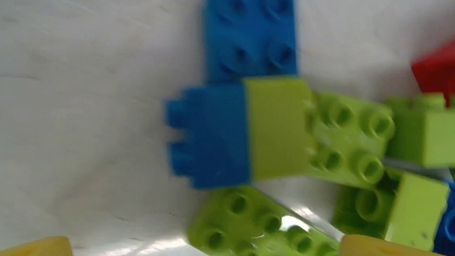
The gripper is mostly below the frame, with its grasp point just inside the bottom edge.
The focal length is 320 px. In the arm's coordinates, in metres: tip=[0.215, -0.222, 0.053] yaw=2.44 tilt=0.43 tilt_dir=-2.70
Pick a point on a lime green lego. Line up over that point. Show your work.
Lime green lego: at (246, 230)
Going straight down, the gripper lands at: (187, 216)
Error right in the picture ~ 0.022 m
Error up in the picture ~ -0.005 m
Picture right, in the arm's axes = (cos(yaw), sin(yaw)) = (cos(2.44), sin(2.44)) = (-0.764, 0.645)
Picture up, in the arm's axes = (-sin(yaw), cos(yaw)) = (-0.645, -0.764)
Move = error right * picture right + error up * picture up = 0.022 * (-0.764, 0.645) + (-0.005) * (-0.645, -0.764) = (-0.014, 0.018) m
Target = tip + move = (0.215, -0.222) + (-0.014, 0.018) = (0.201, -0.204) m
Distance to move = sqrt((-0.014)**2 + 0.018**2) = 0.023 m
Already lined up (within 0.02 m)? 0.023 >= 0.02, so no
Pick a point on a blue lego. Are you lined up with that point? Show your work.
Blue lego: at (249, 22)
Going straight down, the gripper lands at: (187, 216)
Error right in the picture ~ 0.019 m
Error up in the picture ~ 0.071 m
Picture right, in the arm's axes = (cos(yaw), sin(yaw)) = (cos(2.44), sin(2.44)) = (-0.764, 0.645)
Picture up, in the arm's axes = (-sin(yaw), cos(yaw)) = (-0.645, -0.764)
Move = error right * picture right + error up * picture up = 0.019 * (-0.764, 0.645) + 0.071 * (-0.645, -0.764) = (-0.060, -0.042) m
Target = tip + move = (0.215, -0.222) + (-0.060, -0.042) = (0.155, -0.264) m
Distance to move = sqrt((-0.060)**2 + (-0.042)**2) = 0.073 m
Lined up (within 0.02 m)? 0.073 >= 0.02, so no
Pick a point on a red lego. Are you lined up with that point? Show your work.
Red lego: at (438, 72)
Going straight down, the gripper lands at: (187, 216)
Error right in the picture ~ 0.102 m
Error up in the picture ~ 0.057 m
Picture right, in the arm's axes = (cos(yaw), sin(yaw)) = (cos(2.44), sin(2.44)) = (-0.764, 0.645)
Picture up, in the arm's axes = (-sin(yaw), cos(yaw)) = (-0.645, -0.764)
Move = error right * picture right + error up * picture up = 0.102 * (-0.764, 0.645) + 0.057 * (-0.645, -0.764) = (-0.115, 0.022) m
Target = tip + move = (0.215, -0.222) + (-0.115, 0.022) = (0.100, -0.200) m
Distance to move = sqrt((-0.115)**2 + 0.022**2) = 0.117 m
Lined up (within 0.02 m)? 0.117 >= 0.02, so no
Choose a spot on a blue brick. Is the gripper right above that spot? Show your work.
Blue brick: at (449, 237)
Going straight down, the gripper lands at: (187, 216)
Error right in the picture ~ 0.101 m
Error up in the picture ~ -0.009 m
Picture right, in the arm's axes = (cos(yaw), sin(yaw)) = (cos(2.44), sin(2.44)) = (-0.764, 0.645)
Picture up, in the arm's axes = (-sin(yaw), cos(yaw)) = (-0.645, -0.764)
Move = error right * picture right + error up * picture up = 0.101 * (-0.764, 0.645) + (-0.009) * (-0.645, -0.764) = (-0.071, 0.072) m
Target = tip + move = (0.215, -0.222) + (-0.071, 0.072) = (0.144, -0.150) m
Distance to move = sqrt((-0.071)**2 + 0.072**2) = 0.101 m
Lined up (within 0.02 m)? 0.101 >= 0.02, so no
